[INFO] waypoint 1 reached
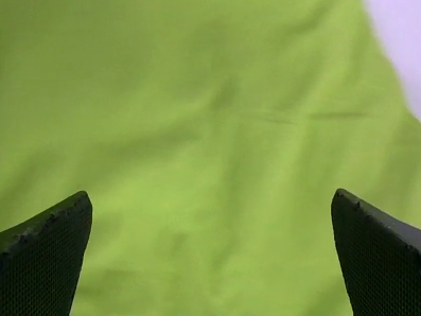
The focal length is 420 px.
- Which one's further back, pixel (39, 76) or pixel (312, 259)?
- pixel (312, 259)
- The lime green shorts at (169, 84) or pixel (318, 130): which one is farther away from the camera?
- pixel (318, 130)
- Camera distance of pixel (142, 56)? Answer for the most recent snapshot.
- 253 mm
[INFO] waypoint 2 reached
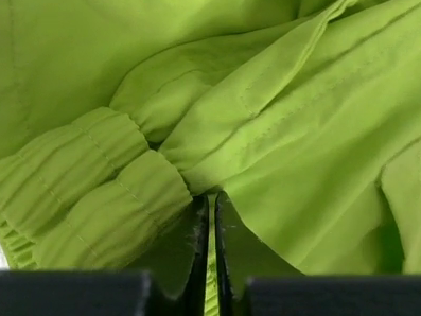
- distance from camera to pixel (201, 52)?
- 149 mm
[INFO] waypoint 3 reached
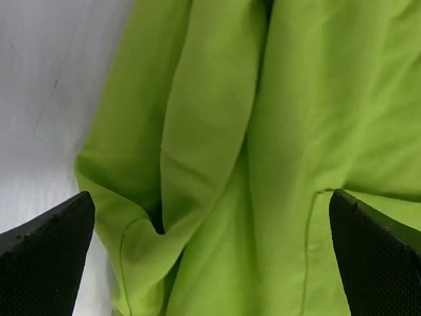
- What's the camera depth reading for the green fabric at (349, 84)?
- 175 mm
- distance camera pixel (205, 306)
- 179 mm
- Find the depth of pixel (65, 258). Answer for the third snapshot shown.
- 122 mm
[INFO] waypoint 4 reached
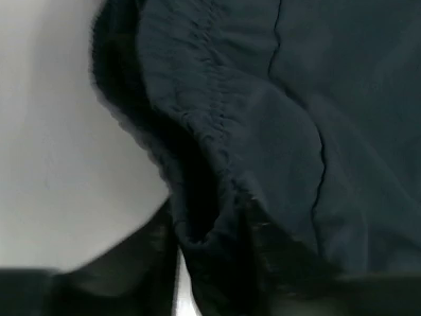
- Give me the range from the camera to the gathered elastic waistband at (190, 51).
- 183 mm
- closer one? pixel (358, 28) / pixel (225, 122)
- pixel (225, 122)
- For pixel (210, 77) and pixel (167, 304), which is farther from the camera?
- pixel (210, 77)
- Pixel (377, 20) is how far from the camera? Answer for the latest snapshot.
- 244 mm
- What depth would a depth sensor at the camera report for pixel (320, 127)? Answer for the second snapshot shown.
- 151 mm
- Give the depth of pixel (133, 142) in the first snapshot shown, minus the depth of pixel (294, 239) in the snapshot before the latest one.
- 83 mm
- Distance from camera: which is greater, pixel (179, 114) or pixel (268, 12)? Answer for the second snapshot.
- pixel (268, 12)
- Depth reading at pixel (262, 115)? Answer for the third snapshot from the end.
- 139 mm
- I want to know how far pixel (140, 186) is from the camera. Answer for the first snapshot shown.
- 268 mm
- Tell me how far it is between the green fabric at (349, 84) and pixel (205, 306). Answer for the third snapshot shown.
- 115 mm
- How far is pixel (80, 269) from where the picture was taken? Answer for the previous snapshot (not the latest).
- 135 mm
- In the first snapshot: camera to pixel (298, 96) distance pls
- 293 mm
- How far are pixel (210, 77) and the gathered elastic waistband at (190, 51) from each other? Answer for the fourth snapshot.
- 15 mm
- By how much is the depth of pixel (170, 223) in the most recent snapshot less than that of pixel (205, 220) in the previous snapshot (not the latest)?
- 58 mm
